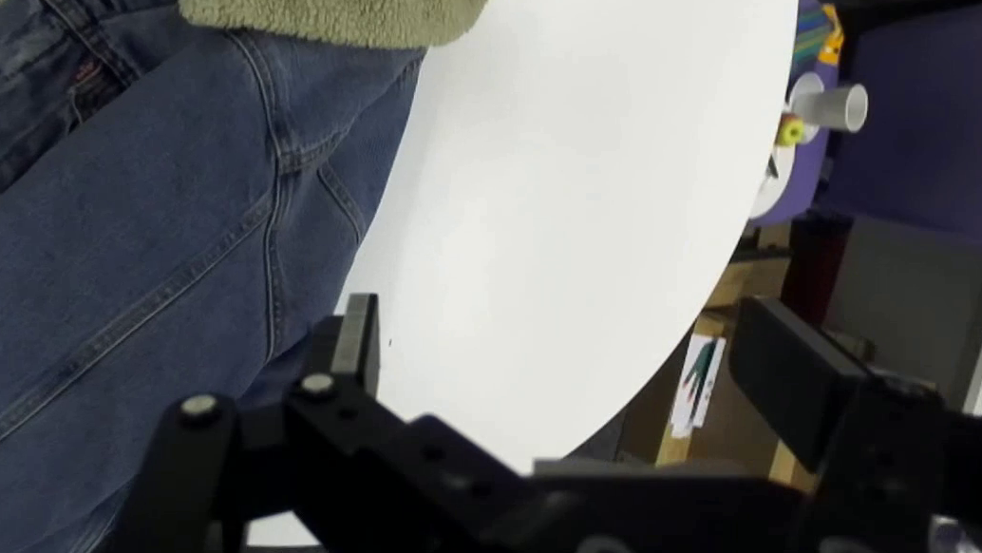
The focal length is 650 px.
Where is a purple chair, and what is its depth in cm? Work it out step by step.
Position in the image: (948, 116)
Endpoints: (931, 15), (931, 229)
Span in the image = 229 - 15 = 214 px
Physical span ≈ 41.5 cm
Distance from the camera = focal length × physical span / span in the image = 650 × 41.5 / 214 = 126.1 cm
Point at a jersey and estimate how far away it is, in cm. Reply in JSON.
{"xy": [82, 276], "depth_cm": 40.1}
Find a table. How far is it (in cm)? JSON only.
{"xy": [586, 135], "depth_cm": 75.5}
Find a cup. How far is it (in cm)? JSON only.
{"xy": [831, 108], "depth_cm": 123.8}
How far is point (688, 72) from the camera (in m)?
0.827
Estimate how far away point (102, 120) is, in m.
0.408
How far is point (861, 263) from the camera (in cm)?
204.8
